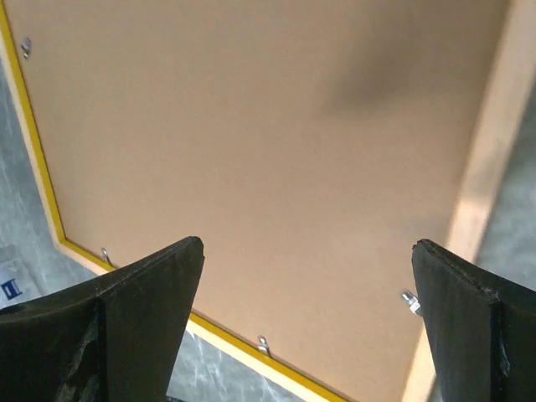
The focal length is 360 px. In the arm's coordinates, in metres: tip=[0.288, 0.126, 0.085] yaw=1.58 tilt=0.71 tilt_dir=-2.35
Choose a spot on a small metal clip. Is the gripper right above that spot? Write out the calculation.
Small metal clip: at (264, 347)
Going straight down, the gripper lands at: (382, 187)
Gap right in the picture ≈ -0.092 m
Gap up in the picture ≈ -0.161 m
Picture right, in the arm's axes = (cos(yaw), sin(yaw)) = (cos(1.58), sin(1.58)) = (-0.009, 1.000)
Picture up, in the arm's axes = (-sin(yaw), cos(yaw)) = (-1.000, -0.009)
Move = gap right · picture right + gap up · picture up = -0.092 · (-0.009, 1.000) + (-0.161) · (-1.000, -0.009) = (0.162, -0.091) m
New position = tip + move = (0.288, 0.126) + (0.162, -0.091) = (0.450, 0.035) m
Distance to move = √(0.162² + (-0.091)²) = 0.186 m
Lined up (within 0.02 m)? 0.186 ≥ 0.02, so no
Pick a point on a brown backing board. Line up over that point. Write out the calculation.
Brown backing board: at (256, 126)
Going straight down, the gripper lands at: (382, 187)
Gap right in the picture ≈ -0.088 m
Gap up in the picture ≈ 0.027 m
Picture right, in the arm's axes = (cos(yaw), sin(yaw)) = (cos(1.58), sin(1.58)) = (-0.009, 1.000)
Picture up, in the arm's axes = (-sin(yaw), cos(yaw)) = (-1.000, -0.009)
Move = gap right · picture right + gap up · picture up = -0.088 · (-0.009, 1.000) + 0.027 · (-1.000, -0.009) = (-0.026, -0.088) m
New position = tip + move = (0.288, 0.126) + (-0.026, -0.088) = (0.262, 0.038) m
Distance to move = √((-0.026)² + (-0.088)²) = 0.092 m
Lined up already (within 0.02 m)? 0.092 ≥ 0.02, so no
